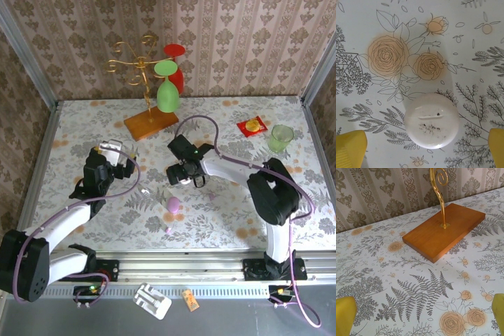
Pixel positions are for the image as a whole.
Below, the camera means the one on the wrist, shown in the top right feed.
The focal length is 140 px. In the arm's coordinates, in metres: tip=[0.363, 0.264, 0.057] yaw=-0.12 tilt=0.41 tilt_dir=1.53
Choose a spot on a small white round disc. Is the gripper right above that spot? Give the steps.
Small white round disc: at (432, 121)
Going straight down, the gripper lands at: (428, 125)
Gap right in the picture ~ 0.004 m
Gap up in the picture ~ 0.003 m
Picture right, in the arm's axes = (cos(yaw), sin(yaw)) = (cos(-0.12), sin(-0.12)) = (0.993, -0.120)
Picture up, in the arm's axes = (-sin(yaw), cos(yaw)) = (0.120, 0.993)
Move = gap right * picture right + gap up * picture up = 0.004 * (0.993, -0.120) + 0.003 * (0.120, 0.993) = (0.004, 0.002) m
New position = tip + move = (0.363, 0.264) + (0.004, 0.002) = (0.367, 0.266) m
Length of the move = sqrt(0.004**2 + 0.002**2) = 0.004 m
Lined up (within 0.02 m)? 0.004 < 0.02, so yes
